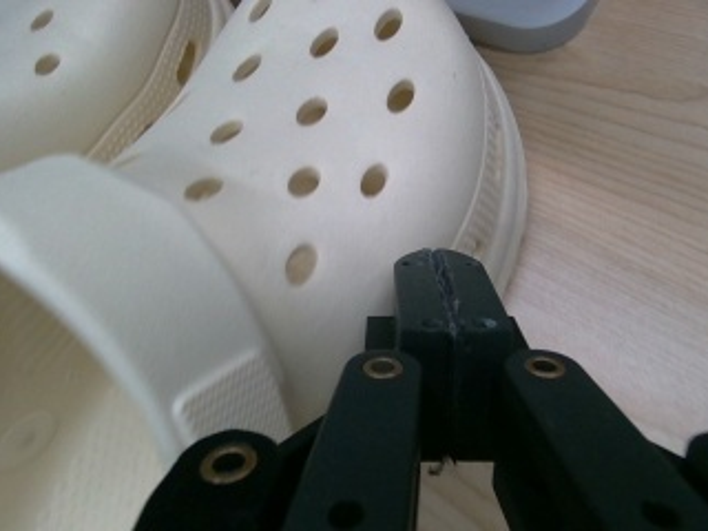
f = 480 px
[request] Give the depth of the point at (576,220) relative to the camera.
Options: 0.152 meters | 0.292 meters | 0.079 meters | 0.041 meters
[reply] 0.152 meters
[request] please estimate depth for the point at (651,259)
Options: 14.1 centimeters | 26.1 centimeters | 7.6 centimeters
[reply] 14.1 centimeters
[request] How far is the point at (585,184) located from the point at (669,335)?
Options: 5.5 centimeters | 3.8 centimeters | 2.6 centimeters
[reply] 5.5 centimeters
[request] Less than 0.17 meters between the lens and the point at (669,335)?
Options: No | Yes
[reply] Yes
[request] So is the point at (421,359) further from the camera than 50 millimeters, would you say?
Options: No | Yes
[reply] Yes
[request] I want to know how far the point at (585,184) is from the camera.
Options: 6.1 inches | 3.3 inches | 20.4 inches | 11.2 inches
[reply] 6.1 inches
